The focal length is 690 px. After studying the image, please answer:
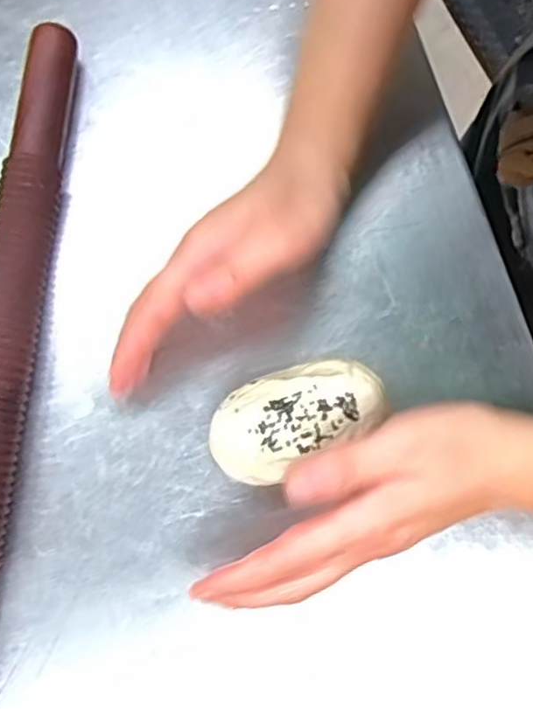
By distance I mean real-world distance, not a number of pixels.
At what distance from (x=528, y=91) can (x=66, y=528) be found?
339 millimetres

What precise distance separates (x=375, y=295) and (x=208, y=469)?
14.2cm

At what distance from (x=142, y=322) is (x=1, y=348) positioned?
8.0 centimetres

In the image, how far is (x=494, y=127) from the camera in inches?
18.45

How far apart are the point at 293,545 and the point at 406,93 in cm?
27.2

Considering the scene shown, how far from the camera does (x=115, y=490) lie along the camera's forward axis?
1.258ft

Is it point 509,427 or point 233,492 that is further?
point 233,492

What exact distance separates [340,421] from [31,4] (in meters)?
0.334

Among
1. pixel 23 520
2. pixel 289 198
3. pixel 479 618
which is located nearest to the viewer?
pixel 289 198

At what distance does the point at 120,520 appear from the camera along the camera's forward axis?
38.2 cm

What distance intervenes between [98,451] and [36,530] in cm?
5.3

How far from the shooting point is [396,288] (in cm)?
41.4

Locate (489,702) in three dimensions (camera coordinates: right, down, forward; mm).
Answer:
(126, 197, 388)

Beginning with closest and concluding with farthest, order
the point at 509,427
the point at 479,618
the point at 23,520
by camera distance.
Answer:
the point at 509,427
the point at 23,520
the point at 479,618

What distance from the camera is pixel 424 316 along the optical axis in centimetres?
41.2

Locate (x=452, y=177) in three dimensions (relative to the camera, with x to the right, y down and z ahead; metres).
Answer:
(0.112, -0.107, 0.422)

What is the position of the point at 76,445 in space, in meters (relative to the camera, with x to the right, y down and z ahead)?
(-0.107, 0.051, 0.387)

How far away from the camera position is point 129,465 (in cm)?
38.6

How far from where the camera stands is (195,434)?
39.1cm

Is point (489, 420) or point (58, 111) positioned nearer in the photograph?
point (489, 420)

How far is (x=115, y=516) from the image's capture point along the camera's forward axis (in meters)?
0.382

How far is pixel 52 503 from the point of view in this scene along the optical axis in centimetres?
37.9

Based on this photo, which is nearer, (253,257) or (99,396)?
(253,257)
